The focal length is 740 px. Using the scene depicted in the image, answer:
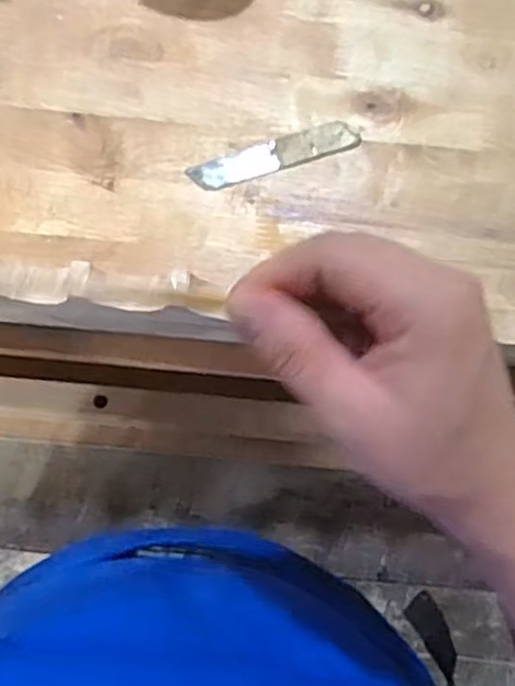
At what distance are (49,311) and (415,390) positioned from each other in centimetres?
26.9

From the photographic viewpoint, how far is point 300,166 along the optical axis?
17.33 inches

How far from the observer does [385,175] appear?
1.439ft

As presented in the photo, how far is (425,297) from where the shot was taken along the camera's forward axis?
0.22 metres

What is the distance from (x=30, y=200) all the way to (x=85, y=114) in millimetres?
62

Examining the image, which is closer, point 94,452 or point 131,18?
point 131,18

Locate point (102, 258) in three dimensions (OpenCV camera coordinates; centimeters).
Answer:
(-8.9, -4.9, 43.3)

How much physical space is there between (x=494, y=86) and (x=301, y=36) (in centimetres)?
12.4

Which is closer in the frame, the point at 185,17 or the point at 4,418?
the point at 185,17

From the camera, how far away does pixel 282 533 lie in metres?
0.58

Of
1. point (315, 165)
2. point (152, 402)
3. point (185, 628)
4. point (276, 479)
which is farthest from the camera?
point (276, 479)

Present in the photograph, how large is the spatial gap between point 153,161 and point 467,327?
0.895 feet

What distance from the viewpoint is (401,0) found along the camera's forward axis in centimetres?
46.5

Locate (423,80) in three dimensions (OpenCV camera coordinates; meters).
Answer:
(0.102, -0.162, 0.451)

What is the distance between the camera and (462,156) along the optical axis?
0.44 meters

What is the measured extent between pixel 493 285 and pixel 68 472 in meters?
0.36

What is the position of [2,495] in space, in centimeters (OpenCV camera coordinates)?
(-19.9, 12.0, 59.0)

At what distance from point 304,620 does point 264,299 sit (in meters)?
0.19

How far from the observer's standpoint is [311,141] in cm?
44.3

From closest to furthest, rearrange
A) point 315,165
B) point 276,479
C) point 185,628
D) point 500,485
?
point 500,485, point 185,628, point 315,165, point 276,479

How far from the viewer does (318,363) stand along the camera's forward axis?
233mm

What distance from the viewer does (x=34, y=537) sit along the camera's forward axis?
0.59 m
